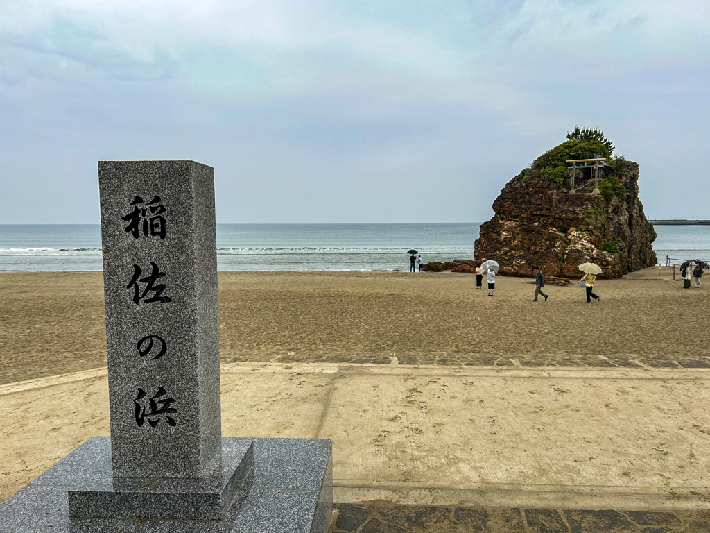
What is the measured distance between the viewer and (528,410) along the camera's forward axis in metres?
6.06

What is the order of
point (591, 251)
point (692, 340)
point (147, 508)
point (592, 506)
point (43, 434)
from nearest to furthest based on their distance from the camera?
point (147, 508) → point (592, 506) → point (43, 434) → point (692, 340) → point (591, 251)

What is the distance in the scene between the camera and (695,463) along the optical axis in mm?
4652

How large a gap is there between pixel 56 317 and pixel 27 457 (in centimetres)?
1064

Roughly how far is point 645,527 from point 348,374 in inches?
189

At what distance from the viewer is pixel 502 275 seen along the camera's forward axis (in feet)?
95.7

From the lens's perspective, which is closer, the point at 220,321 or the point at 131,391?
the point at 131,391

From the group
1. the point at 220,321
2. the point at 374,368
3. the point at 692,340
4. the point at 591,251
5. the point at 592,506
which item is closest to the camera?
the point at 592,506

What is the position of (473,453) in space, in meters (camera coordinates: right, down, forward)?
(1.30, 2.06, 4.91)

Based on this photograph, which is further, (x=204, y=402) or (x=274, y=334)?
(x=274, y=334)

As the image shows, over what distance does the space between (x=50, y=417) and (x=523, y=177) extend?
31315 mm

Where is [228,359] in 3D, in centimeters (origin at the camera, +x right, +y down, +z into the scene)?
(-254, 186, 894)

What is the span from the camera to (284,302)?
55.8 ft

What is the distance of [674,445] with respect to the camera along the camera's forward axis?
5.04m

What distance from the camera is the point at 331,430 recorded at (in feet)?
18.0

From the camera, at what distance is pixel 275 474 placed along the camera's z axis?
3.59m

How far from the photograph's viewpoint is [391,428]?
5.57 metres

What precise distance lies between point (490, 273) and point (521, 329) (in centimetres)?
726

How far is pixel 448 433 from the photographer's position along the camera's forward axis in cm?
541

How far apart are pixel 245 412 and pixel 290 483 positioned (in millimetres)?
2864

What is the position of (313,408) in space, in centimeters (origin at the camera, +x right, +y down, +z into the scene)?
(-58, 197, 620)

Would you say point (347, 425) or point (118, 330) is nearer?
point (118, 330)

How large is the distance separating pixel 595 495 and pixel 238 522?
3.22m
